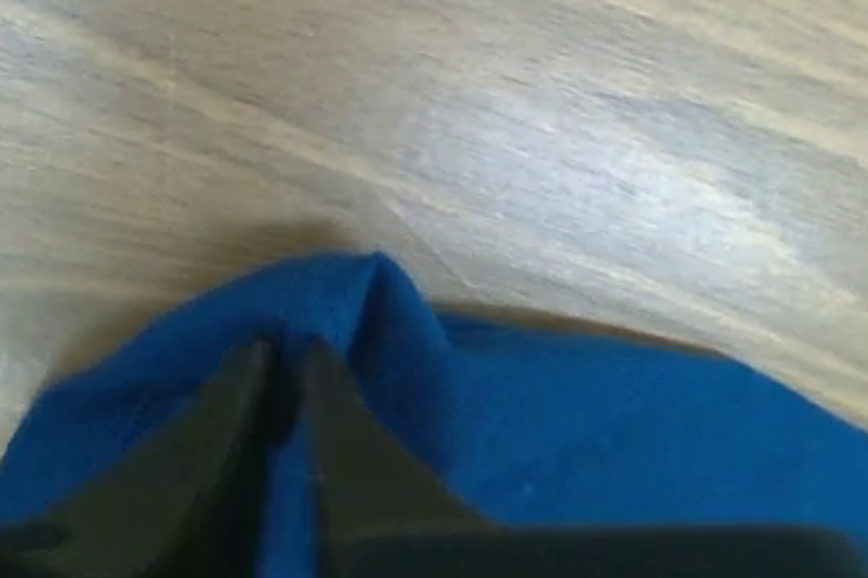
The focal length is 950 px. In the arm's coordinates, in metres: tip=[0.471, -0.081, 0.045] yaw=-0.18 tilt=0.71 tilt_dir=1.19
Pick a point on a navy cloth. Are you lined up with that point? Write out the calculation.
Navy cloth: at (554, 429)
Spot straight below the gripper: (272, 336)
Gap right in the image ≈ 0.056 m
Gap up in the image ≈ -0.024 m
Image right, in the arm's axes = (cos(yaw), sin(yaw)) = (cos(-0.18), sin(-0.18)) = (0.984, -0.179)
Image up, in the arm's axes = (-sin(yaw), cos(yaw)) = (0.179, 0.984)
Move = gap right × image right + gap up × image up = 0.056 × (0.984, -0.179) + (-0.024) × (0.179, 0.984) = (0.051, -0.034) m
New position = tip + move = (0.471, -0.081) + (0.051, -0.034) = (0.522, -0.115) m
Length of the move = √(0.051² + (-0.034)²) = 0.061 m
Lined up (within 0.02 m)? 0.061 ≥ 0.02, so no
